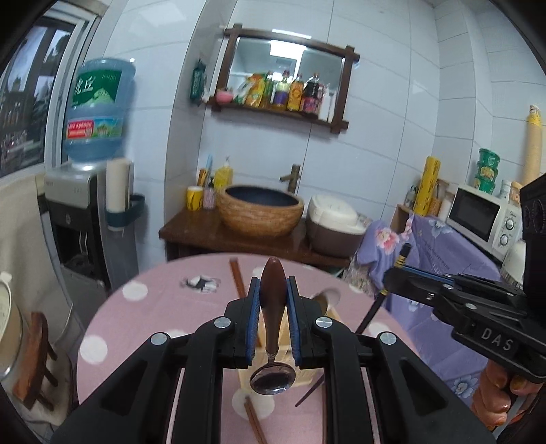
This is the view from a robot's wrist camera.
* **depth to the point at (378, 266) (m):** 0.79
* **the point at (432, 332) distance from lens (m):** 0.63
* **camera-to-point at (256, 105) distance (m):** 0.91
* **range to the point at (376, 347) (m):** 0.06
